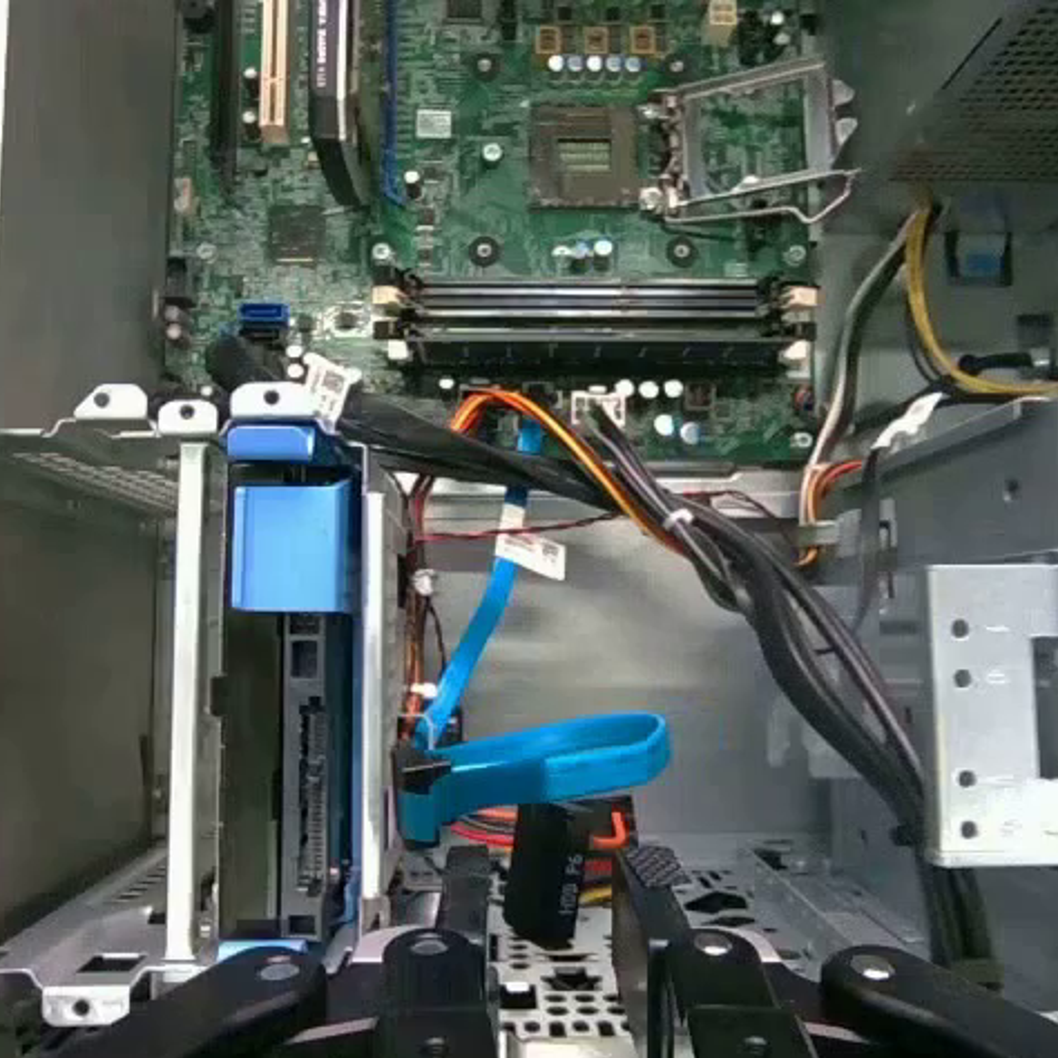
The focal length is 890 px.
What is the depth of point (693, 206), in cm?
33.5
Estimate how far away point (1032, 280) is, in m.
0.348
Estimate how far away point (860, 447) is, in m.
0.338
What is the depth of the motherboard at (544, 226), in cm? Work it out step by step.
Actual size ~ 24.2 cm
Endpoints: (172, 217), (808, 234)
Size in the image = sqrt((808 - 172)**2 + (234 - 217)**2) = 636 px
Depth = focal length * actual size / size in the image = 890 * 24.2 / 636 = 33.9 cm
